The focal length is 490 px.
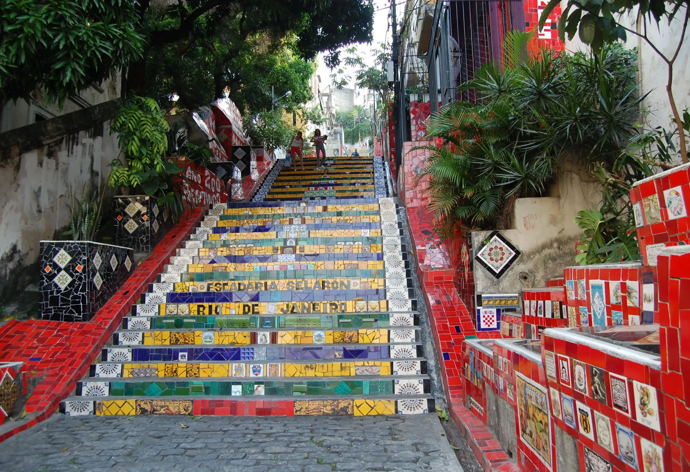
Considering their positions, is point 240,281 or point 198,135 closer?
point 240,281

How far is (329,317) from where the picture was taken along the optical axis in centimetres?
529

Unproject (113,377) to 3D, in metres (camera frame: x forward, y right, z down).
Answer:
(4.75, -2.24, 1.37)

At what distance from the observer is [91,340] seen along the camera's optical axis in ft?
16.5

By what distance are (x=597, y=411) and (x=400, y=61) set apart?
11.3 m

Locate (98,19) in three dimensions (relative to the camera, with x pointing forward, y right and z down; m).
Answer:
(5.49, -2.77, -2.42)

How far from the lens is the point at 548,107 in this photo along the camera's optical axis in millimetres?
5078

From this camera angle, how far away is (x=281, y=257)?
6617 millimetres

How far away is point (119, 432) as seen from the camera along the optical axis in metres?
3.89

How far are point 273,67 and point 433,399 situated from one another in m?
13.7

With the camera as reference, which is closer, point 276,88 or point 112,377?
point 112,377

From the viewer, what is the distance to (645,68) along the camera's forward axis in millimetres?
4645

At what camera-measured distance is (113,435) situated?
3826 mm

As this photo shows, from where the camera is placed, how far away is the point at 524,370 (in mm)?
2684

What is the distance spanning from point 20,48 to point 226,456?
13.6 feet

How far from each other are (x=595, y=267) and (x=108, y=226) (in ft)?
20.7

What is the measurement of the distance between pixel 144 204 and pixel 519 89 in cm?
513

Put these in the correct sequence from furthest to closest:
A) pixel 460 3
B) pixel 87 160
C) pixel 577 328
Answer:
pixel 460 3 → pixel 87 160 → pixel 577 328

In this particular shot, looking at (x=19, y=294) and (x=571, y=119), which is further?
(x=19, y=294)

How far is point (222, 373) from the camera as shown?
186 inches

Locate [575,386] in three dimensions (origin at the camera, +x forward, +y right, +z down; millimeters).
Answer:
(2066, 973, 636)

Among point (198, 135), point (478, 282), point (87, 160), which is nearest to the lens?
point (478, 282)

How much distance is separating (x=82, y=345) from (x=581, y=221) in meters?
4.99
